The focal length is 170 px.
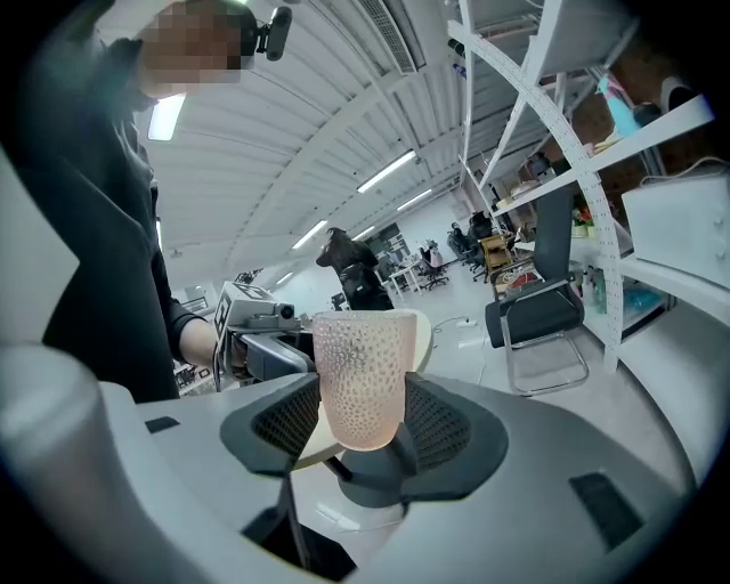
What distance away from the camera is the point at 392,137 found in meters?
2.516

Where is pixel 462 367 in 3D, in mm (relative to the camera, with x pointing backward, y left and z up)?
(-1226, -836, -652)

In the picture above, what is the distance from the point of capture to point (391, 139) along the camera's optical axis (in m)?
2.567

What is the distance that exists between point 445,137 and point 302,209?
360.3cm

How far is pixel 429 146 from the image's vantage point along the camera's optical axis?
117.63 inches

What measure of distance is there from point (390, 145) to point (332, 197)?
5.778 ft

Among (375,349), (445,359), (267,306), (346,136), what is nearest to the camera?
(375,349)

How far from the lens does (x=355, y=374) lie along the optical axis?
89 mm

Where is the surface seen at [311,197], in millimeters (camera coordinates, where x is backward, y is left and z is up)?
(-3430, 1077, 1997)

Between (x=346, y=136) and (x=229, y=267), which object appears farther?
(x=229, y=267)

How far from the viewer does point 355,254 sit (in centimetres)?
157.7

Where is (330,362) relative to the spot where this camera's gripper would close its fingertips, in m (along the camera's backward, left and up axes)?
(0.013, 0.011, 0.011)

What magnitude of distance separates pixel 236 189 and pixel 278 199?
0.736m

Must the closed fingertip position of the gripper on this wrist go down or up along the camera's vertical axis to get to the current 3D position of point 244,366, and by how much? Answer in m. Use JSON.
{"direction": "down", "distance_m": 0.033}

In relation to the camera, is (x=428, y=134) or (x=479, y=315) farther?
(x=428, y=134)

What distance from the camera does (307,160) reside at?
211.2cm

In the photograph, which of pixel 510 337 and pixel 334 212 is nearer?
pixel 510 337

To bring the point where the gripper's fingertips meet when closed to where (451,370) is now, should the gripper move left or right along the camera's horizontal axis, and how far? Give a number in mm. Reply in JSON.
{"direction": "right", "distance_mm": 766}

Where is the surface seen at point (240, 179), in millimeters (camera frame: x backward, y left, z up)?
(-1999, 1815, 1643)

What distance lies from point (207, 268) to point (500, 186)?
6375 mm

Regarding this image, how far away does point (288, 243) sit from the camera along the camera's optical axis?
4.499 m

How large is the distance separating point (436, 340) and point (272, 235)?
13.960 ft

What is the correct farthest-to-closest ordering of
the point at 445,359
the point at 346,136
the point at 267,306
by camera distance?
the point at 346,136 → the point at 445,359 → the point at 267,306

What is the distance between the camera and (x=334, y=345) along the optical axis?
0.092m

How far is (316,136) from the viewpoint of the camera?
189.1 cm

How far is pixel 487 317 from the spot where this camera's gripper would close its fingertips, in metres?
1.206

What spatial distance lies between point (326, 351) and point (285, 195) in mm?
3646
